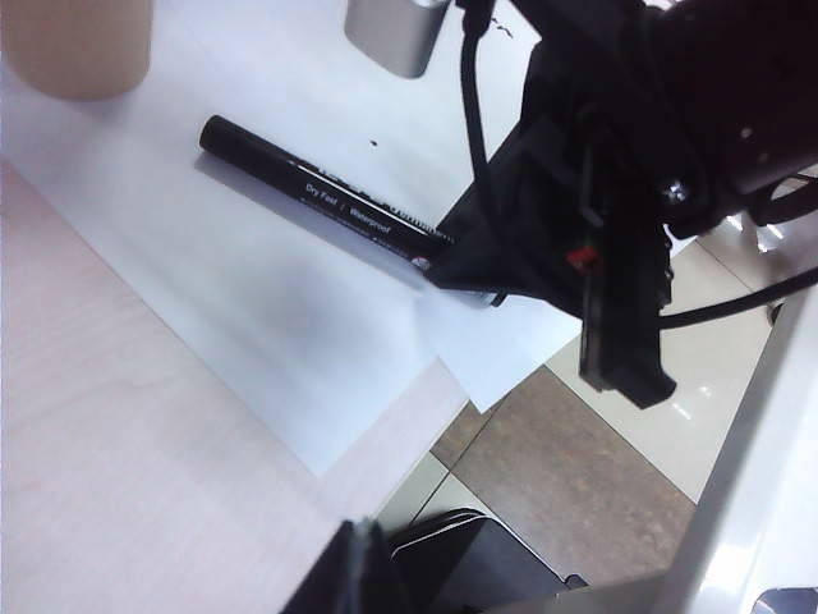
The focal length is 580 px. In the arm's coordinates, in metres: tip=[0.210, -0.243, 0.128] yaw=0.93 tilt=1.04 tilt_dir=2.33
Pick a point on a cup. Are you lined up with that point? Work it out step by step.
Cup: pixel (78, 44)
Going straight down, the gripper lands at: (288, 584)
Gap right in the picture ~ -0.097 m
Gap up in the picture ~ 0.161 m
Picture right, in the arm's axes = (cos(yaw), sin(yaw)) = (cos(0.93), sin(0.93)) = (0.598, 0.802)
Picture up, in the arm's axes = (-sin(yaw), cos(yaw)) = (-0.802, 0.598)
Move = gap right * picture right + gap up * picture up = -0.097 * (0.598, 0.802) + 0.161 * (-0.802, 0.598) = (-0.187, 0.018) m
New position = tip + move = (0.210, -0.243) + (-0.187, 0.018) = (0.023, -0.225) m
Distance to move = sqrt((-0.187)**2 + 0.018**2) = 0.188 m
Lined up (within 0.02 m)? 0.188 >= 0.02, so no
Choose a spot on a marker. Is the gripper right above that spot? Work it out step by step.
Marker: pixel (307, 192)
Going straight down, the gripper lands at: (288, 584)
Gap right in the picture ~ -0.013 m (measured in the arm's xy plane; from this camera angle, the point appears right of the landing spot)
Gap up in the picture ~ 0.140 m
Picture right, in the arm's axes = (cos(yaw), sin(yaw)) = (cos(0.93), sin(0.93)) = (0.598, 0.802)
Picture up, in the arm's axes = (-sin(yaw), cos(yaw)) = (-0.802, 0.598)
Move = gap right * picture right + gap up * picture up = -0.013 * (0.598, 0.802) + 0.140 * (-0.802, 0.598) = (-0.120, 0.073) m
New position = tip + move = (0.210, -0.243) + (-0.120, 0.073) = (0.090, -0.170) m
Distance to move = sqrt((-0.120)**2 + 0.073**2) = 0.140 m
Lined up (within 0.02 m)? 0.140 >= 0.02, so no
